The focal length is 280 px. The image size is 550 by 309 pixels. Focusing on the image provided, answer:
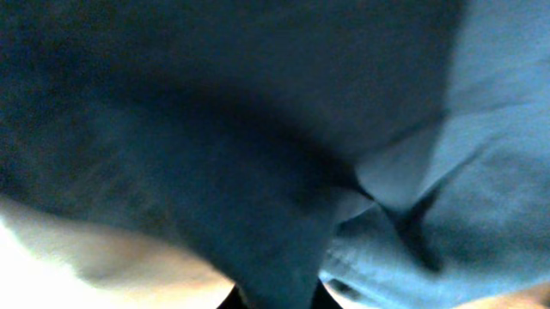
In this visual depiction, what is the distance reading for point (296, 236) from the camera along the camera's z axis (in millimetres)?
89

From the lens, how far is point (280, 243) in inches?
3.40

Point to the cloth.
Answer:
(257, 172)

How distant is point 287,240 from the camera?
0.086 meters
